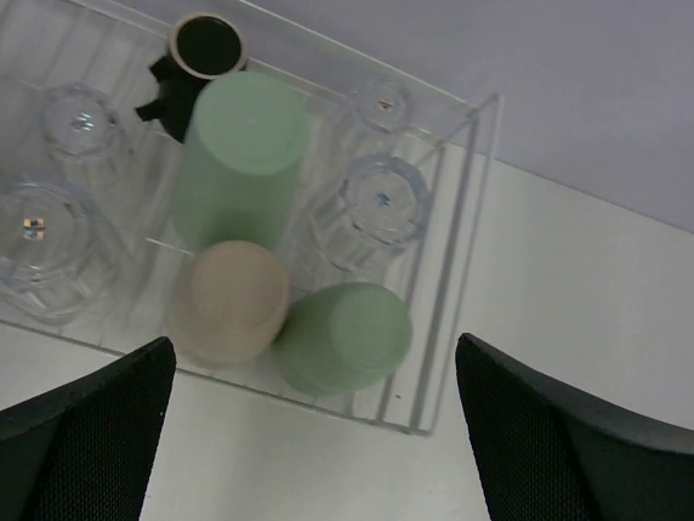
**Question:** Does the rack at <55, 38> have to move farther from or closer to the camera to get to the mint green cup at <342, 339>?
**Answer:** Closer.

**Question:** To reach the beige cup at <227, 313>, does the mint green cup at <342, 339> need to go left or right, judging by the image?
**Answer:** Left.

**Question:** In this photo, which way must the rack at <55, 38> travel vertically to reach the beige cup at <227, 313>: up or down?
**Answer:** Down.

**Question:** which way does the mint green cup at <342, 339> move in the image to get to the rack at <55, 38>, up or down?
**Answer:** Up.

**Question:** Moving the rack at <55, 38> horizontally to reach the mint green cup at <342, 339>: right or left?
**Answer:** Right.

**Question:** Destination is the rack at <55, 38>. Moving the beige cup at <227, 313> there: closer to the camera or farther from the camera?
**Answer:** Farther.

